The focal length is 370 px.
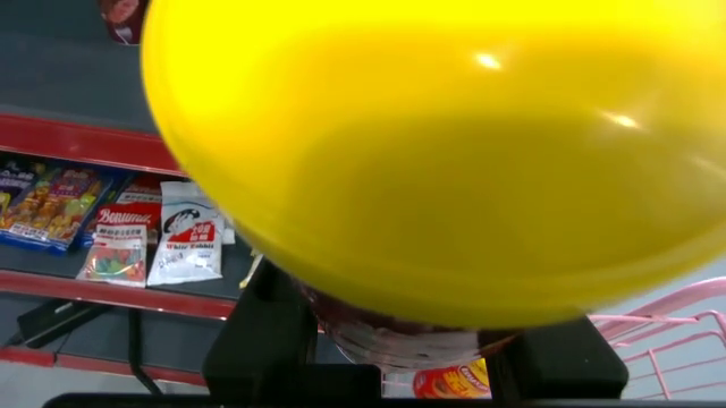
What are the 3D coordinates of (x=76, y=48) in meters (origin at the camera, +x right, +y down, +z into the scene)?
(-0.366, -0.201, 0.469)

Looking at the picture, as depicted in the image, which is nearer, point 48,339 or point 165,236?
point 165,236

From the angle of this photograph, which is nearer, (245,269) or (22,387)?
(245,269)

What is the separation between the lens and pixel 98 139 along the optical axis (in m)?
0.383

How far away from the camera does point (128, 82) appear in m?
0.431

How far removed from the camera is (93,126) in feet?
1.244

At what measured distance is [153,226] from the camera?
2.452 feet

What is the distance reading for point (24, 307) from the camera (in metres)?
1.023

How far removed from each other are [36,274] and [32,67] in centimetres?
45.9

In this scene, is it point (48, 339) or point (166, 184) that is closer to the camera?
point (166, 184)

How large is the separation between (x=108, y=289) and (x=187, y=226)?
0.183m

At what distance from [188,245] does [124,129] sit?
39.8 centimetres

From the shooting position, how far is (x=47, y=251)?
0.722 metres

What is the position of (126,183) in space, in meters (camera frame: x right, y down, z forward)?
(-0.538, -0.052, 0.836)

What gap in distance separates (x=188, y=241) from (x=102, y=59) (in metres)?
0.376

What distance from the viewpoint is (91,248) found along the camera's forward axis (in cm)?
72.2

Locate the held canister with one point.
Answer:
(430, 147)

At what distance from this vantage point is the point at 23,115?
1.248 ft
